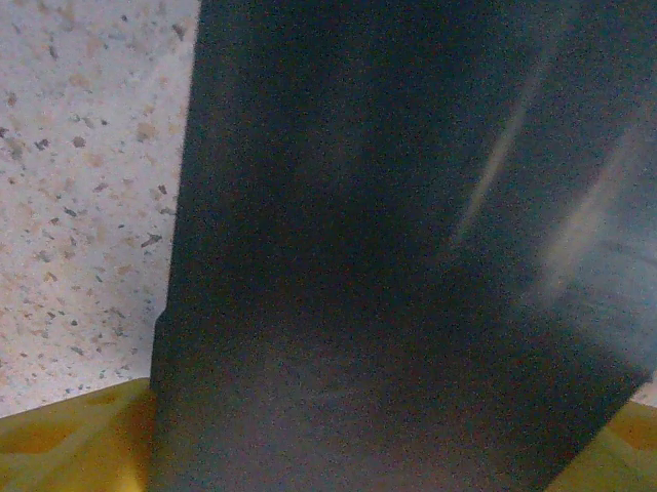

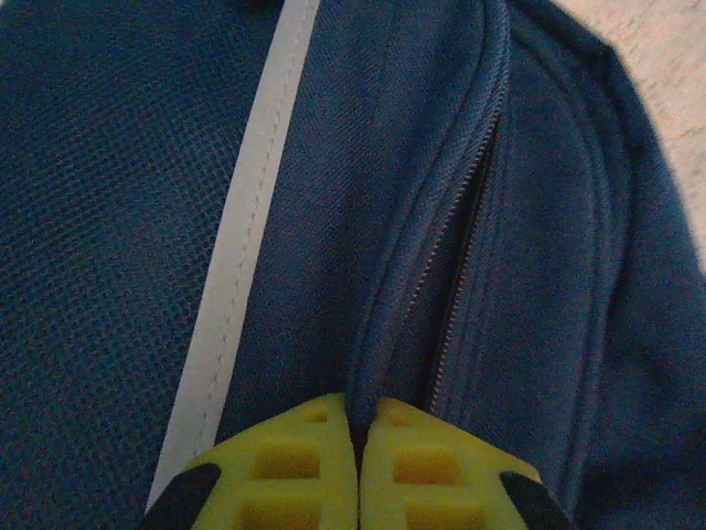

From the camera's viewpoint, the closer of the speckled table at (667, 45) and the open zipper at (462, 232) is the open zipper.
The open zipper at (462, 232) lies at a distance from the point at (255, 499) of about 7 centimeters.
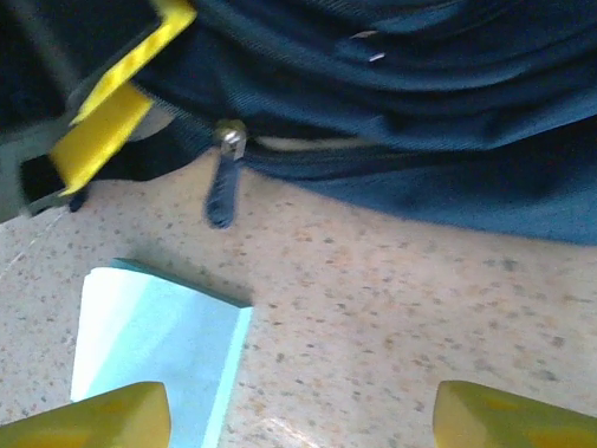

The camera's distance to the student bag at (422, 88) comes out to 14 centimeters.
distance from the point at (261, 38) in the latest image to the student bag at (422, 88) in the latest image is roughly 5 centimeters
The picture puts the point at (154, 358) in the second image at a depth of 9 centimeters.
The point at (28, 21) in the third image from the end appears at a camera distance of 7 centimeters.
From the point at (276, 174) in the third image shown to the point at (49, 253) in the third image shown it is 16 centimeters.
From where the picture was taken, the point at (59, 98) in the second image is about 10 centimeters away.
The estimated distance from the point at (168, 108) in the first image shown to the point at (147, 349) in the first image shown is 6 centimeters.
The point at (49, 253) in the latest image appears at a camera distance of 26 centimeters.
